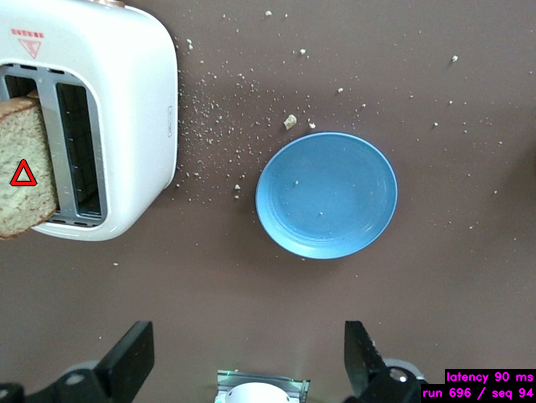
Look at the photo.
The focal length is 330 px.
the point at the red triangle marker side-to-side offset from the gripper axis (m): 0.205 left
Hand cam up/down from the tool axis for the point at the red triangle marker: up
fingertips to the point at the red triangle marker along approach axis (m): 0.123
